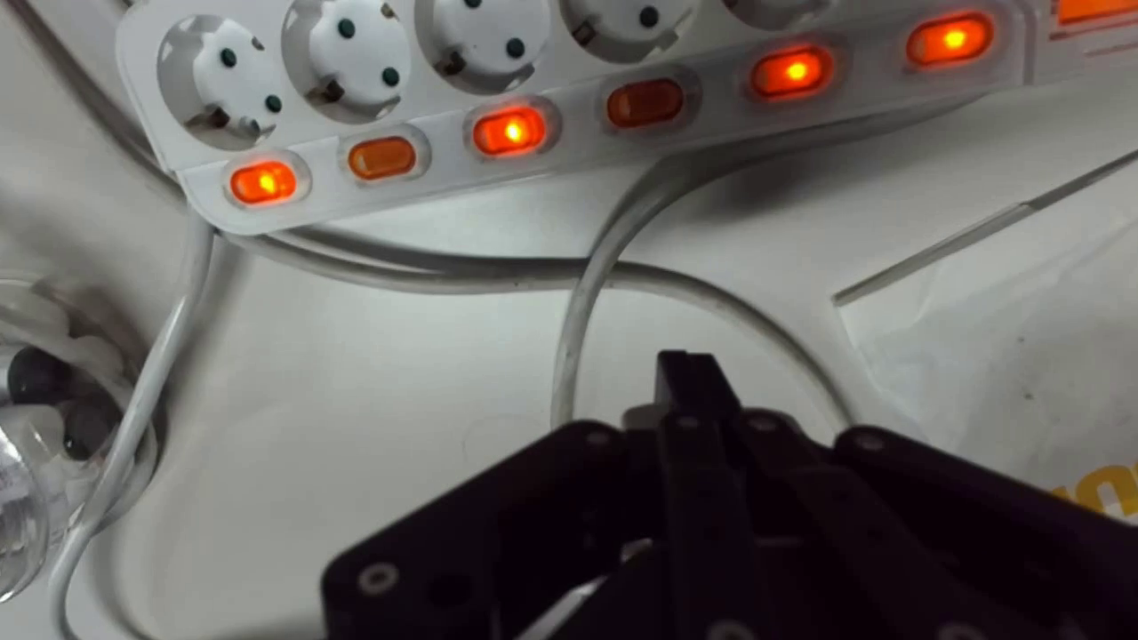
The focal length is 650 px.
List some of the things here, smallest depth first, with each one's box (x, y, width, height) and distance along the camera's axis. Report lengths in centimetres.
1. white power strip: [117, 0, 1021, 234]; 21.7 cm
2. clear plastic container: [0, 406, 101, 197]; 23.6 cm
3. white power cable: [550, 98, 425, 330]; 23.8 cm
4. white power cable: [48, 214, 165, 426]; 23.9 cm
5. white power cable: [8, 0, 842, 423]; 25.8 cm
6. clear plastic bag: [840, 204, 298, 319]; 25.8 cm

